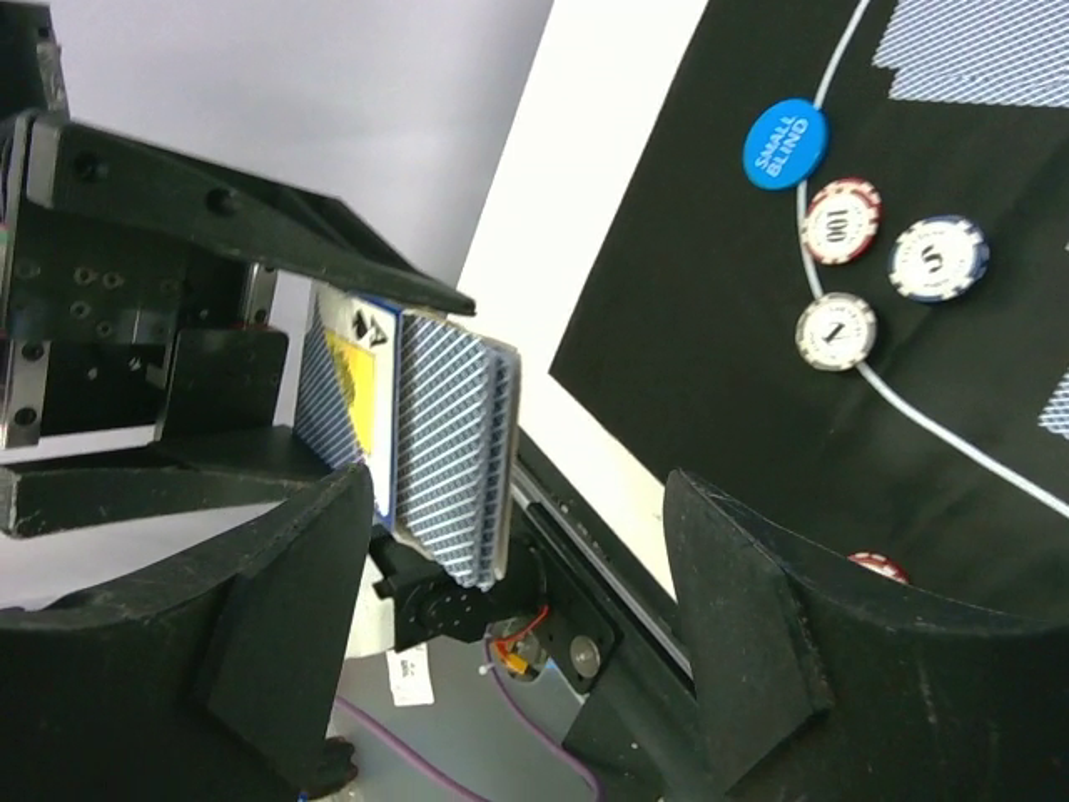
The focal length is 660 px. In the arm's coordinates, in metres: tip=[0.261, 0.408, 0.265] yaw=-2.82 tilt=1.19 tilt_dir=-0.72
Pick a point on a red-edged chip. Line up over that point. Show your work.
Red-edged chip: pixel (842, 221)
Spot straight below the gripper: (950, 460)
Gap right in the image ≈ -0.045 m
Gap up in the image ≈ 0.126 m
Image right, in the arm's axes = (cos(yaw), sin(yaw)) = (cos(-2.82), sin(-2.82)) = (-0.949, -0.316)
Image up, in the arm's axes = (-sin(yaw), cos(yaw)) = (0.316, -0.949)
Move = gap right · image right + gap up · image up = -0.045 · (-0.949, -0.316) + 0.126 · (0.316, -0.949) = (0.083, -0.105) m
Goal = tip + move = (0.261, 0.408) + (0.083, -0.105) = (0.344, 0.303) m
Length of the move = √(0.083² + (-0.105)²) = 0.134 m
Lined up before the move (within 0.02 m)? 0.134 ≥ 0.02, so no
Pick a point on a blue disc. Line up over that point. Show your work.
Blue disc: pixel (784, 142)
Spot straight below the gripper: (950, 460)
Gap right in the image ≈ -0.076 m
Gap up in the image ≈ 0.179 m
Image right, in the arm's axes = (cos(yaw), sin(yaw)) = (cos(-2.82), sin(-2.82)) = (-0.949, -0.316)
Image up, in the arm's axes = (-sin(yaw), cos(yaw)) = (0.316, -0.949)
Move = gap right · image right + gap up · image up = -0.076 · (-0.949, -0.316) + 0.179 · (0.316, -0.949) = (0.129, -0.146) m
Goal = tip + move = (0.261, 0.408) + (0.129, -0.146) = (0.390, 0.262) m
Length of the move = √(0.129² + (-0.146)²) = 0.195 m
Lined up before the move (within 0.02 m)? 0.195 ≥ 0.02, so no
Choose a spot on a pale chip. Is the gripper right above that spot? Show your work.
Pale chip: pixel (835, 331)
Spot straight below the gripper: (950, 460)
Gap right in the image ≈ -0.046 m
Gap up in the image ≈ 0.066 m
Image right, in the arm's axes = (cos(yaw), sin(yaw)) = (cos(-2.82), sin(-2.82)) = (-0.949, -0.316)
Image up, in the arm's axes = (-sin(yaw), cos(yaw)) = (0.316, -0.949)
Move = gap right · image right + gap up · image up = -0.046 · (-0.949, -0.316) + 0.066 · (0.316, -0.949) = (0.065, -0.048) m
Goal = tip + move = (0.261, 0.408) + (0.065, -0.048) = (0.326, 0.360) m
Length of the move = √(0.065² + (-0.048)²) = 0.081 m
Lined up (within 0.02 m)? 0.081 ≥ 0.02, so no
